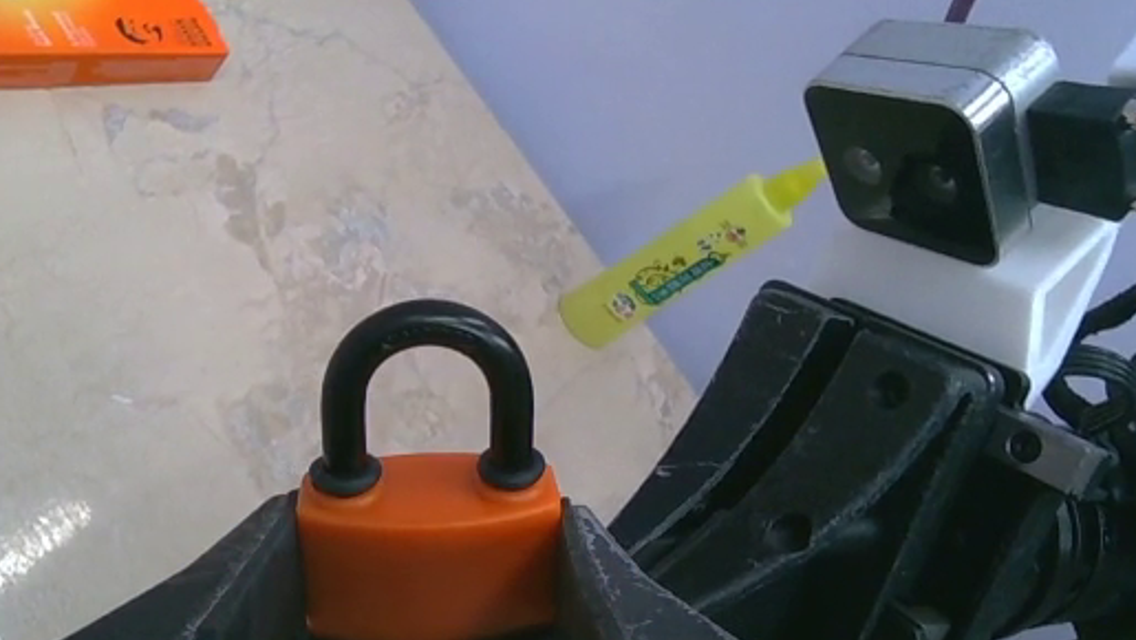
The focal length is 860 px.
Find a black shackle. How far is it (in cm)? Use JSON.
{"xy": [415, 323], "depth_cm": 12.6}
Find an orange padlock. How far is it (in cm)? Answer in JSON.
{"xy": [426, 548], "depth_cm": 13.0}
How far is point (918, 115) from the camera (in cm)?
15.9
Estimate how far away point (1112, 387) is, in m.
0.20
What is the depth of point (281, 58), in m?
0.55
